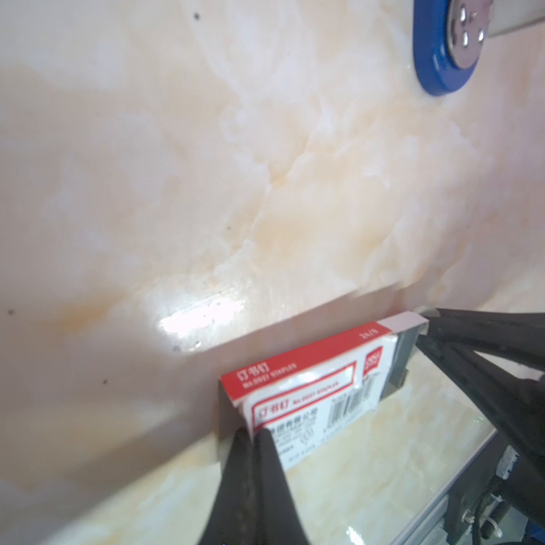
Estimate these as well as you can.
(1) How far is the box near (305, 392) in front of your fingers, counting only the gripper's forward direction?
Solution: 1.1 centimetres.
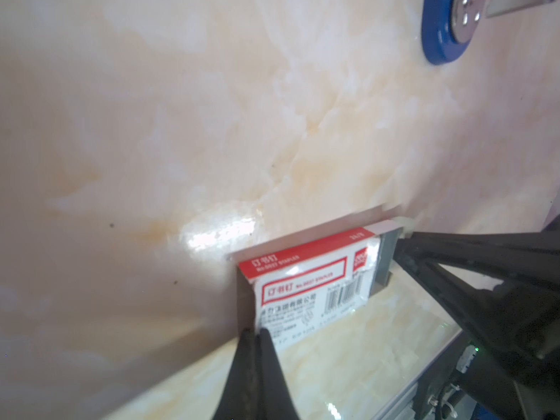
(2) How far is the box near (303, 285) in front of your fingers, counting only the gripper's forward direction?
Solution: 1.2 centimetres.
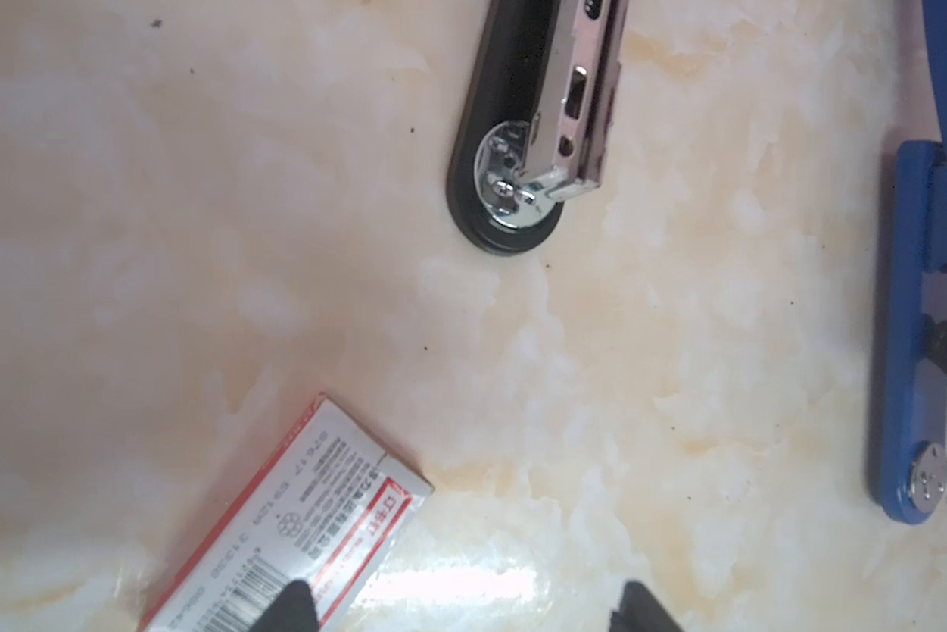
(3) How far is the red-and-white box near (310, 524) in front of your fingers, counting only the gripper's forward direction?
Solution: 3.4 centimetres.
